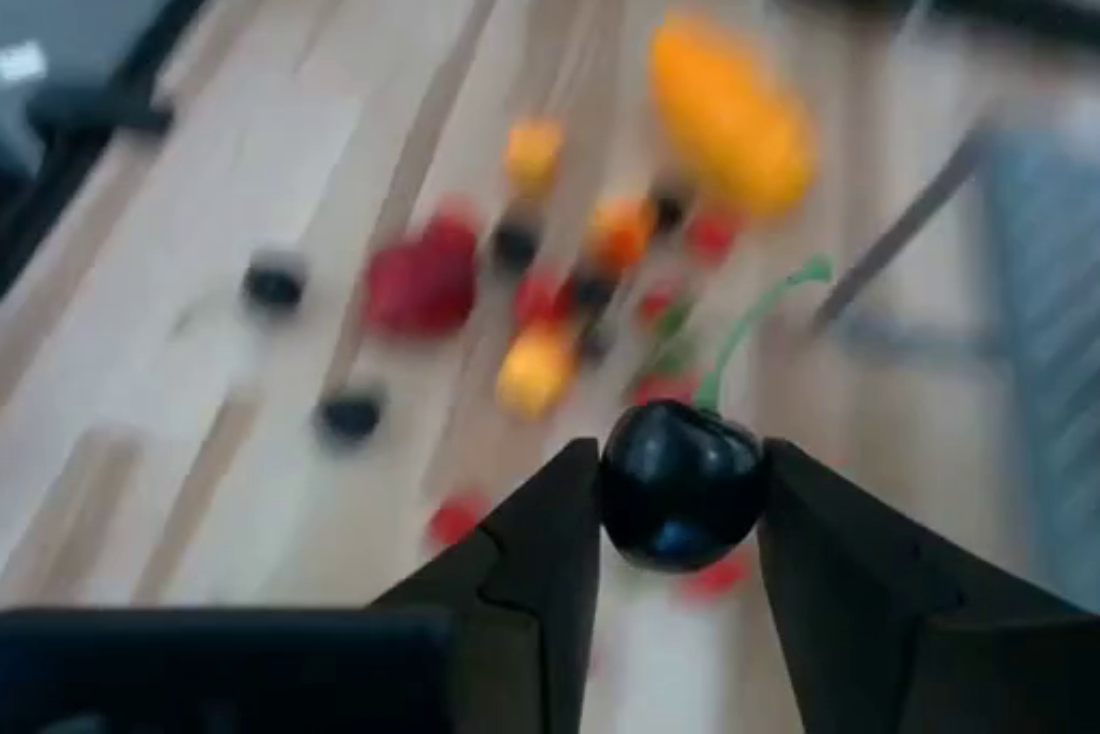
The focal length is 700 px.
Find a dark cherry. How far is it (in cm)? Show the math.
Pixel: (678, 482)
Edge pixels: (682, 402), (682, 571)
Span in the image = 571 - 402 = 169 px
True span ~ 2.4 cm
Distance from the camera = focal length * true span / span in the image = 700 * 2.4 / 169 = 9.9 cm
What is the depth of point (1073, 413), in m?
0.186
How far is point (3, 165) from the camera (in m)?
0.314
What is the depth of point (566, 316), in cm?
31.8
